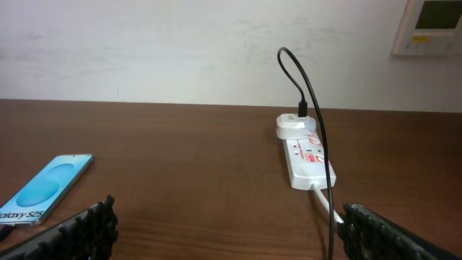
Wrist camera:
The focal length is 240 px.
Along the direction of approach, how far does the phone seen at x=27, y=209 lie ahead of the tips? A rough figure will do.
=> 16 cm
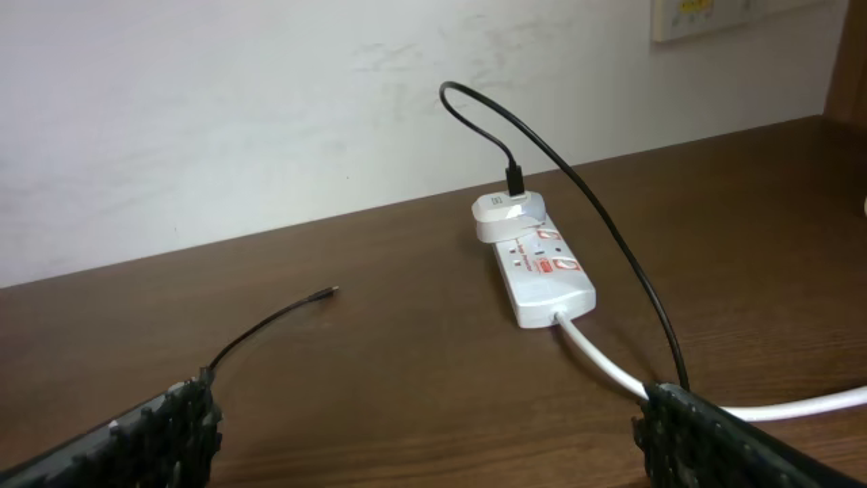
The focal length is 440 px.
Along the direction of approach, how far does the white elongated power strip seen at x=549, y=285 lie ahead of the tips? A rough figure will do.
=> 24 cm
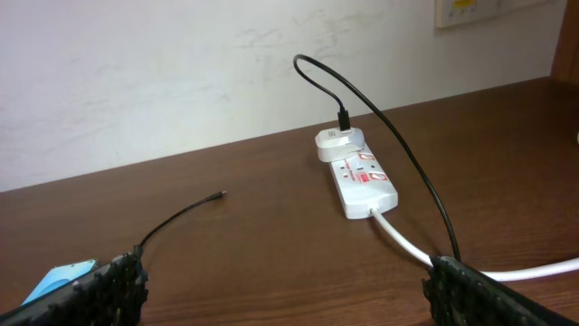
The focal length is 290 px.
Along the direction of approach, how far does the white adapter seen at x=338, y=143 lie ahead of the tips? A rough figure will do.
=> 32 cm
